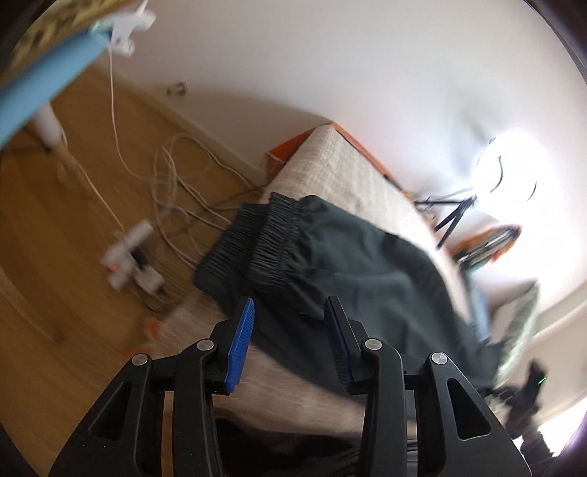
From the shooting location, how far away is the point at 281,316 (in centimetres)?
15.2

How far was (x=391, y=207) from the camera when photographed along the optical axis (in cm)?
40.8

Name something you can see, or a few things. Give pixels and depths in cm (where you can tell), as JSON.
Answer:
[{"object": "pants", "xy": [366, 272]}, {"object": "power strip", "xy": [132, 261], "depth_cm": 35.0}]

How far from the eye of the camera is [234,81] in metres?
0.51

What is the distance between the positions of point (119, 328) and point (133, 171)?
0.40 metres

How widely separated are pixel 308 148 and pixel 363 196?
122 millimetres

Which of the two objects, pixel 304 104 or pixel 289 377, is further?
pixel 304 104

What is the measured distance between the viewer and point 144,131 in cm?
53.8

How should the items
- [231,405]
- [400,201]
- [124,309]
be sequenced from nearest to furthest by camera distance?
[231,405], [124,309], [400,201]

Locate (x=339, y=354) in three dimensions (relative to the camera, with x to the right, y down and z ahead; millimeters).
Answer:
(19, 44, 79)

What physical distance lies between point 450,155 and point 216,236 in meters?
0.68

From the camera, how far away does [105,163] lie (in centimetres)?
42.2

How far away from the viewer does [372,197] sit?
1.213ft

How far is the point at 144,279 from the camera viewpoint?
372mm

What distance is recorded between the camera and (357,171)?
39.6 cm

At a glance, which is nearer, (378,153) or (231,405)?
(231,405)

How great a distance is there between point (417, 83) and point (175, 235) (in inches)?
27.45

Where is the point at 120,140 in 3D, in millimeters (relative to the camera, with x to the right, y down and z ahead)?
(-499, -298, 471)
